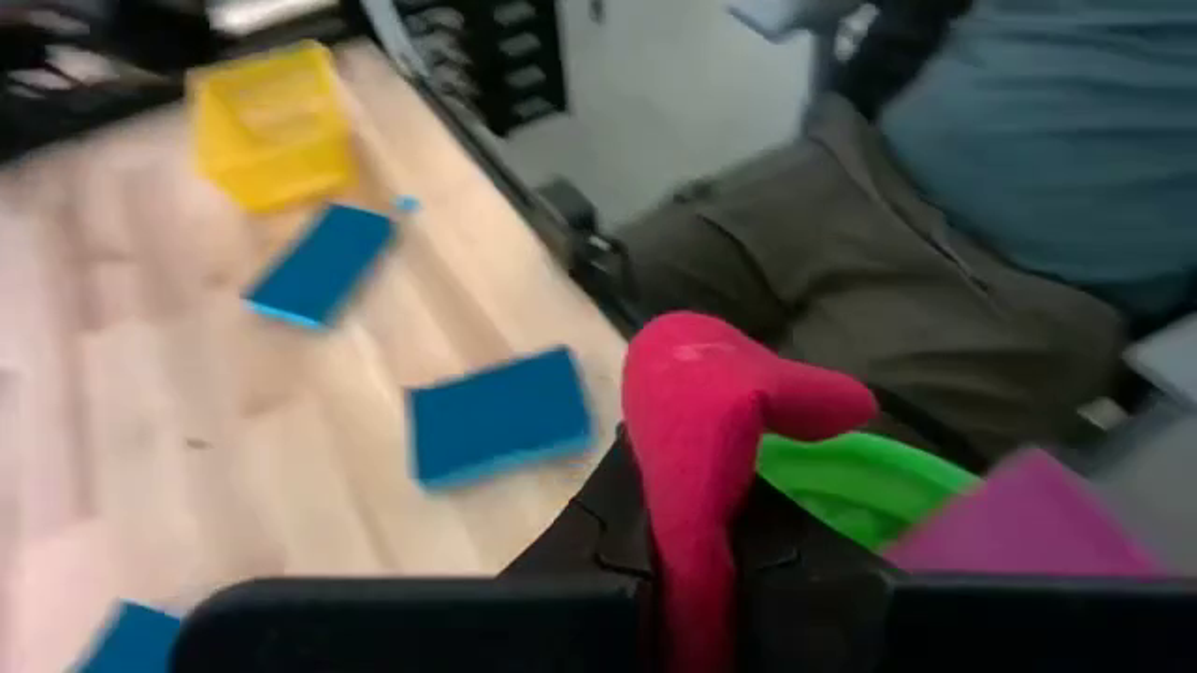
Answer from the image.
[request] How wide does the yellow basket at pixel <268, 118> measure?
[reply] 11.3cm
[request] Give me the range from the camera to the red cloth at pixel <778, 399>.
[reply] 7.9cm
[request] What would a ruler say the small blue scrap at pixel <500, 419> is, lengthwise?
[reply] 10.3cm
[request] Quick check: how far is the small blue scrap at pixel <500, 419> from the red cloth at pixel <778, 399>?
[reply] 28.6cm
